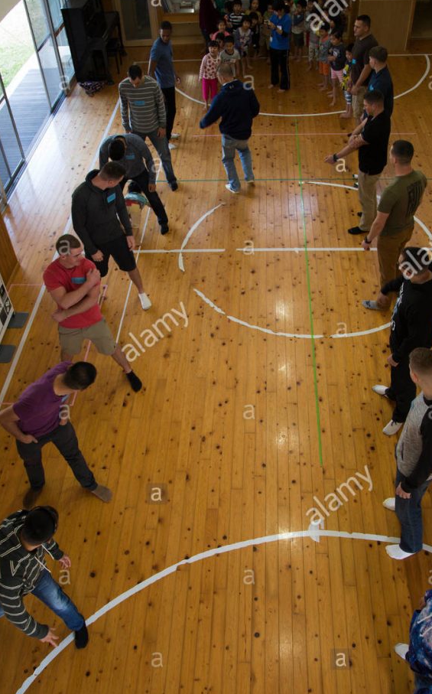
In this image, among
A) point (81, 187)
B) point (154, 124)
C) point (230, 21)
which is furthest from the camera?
point (230, 21)

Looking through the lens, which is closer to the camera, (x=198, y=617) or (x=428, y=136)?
(x=198, y=617)

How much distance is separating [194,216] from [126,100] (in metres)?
1.62

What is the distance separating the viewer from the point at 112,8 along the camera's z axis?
12.6 metres

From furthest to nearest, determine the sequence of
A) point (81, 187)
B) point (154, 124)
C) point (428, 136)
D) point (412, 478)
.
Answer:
point (428, 136) → point (154, 124) → point (81, 187) → point (412, 478)

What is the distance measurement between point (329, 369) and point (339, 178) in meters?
3.82

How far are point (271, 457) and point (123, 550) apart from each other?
4.77ft

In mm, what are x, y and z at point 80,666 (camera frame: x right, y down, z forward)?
(-925, 2183, 4062)

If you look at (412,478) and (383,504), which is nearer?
(412,478)

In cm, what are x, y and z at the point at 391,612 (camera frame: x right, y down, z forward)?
(125, 189, 416)

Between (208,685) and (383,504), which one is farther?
(383,504)

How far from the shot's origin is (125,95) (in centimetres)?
709

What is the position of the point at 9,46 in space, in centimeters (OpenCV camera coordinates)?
(-378, -551, 1118)

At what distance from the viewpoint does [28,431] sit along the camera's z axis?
14.0ft

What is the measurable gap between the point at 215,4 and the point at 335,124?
426 centimetres

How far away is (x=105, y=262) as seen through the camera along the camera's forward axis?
20.7 feet

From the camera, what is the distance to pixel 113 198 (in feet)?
18.3

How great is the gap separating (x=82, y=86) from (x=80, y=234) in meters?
7.12

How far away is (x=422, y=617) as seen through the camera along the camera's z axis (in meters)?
3.27

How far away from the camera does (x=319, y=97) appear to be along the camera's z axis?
1071 centimetres

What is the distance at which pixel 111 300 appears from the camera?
22.3ft

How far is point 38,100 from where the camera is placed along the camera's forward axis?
11.2 meters

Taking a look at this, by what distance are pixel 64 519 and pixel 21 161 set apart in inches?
254
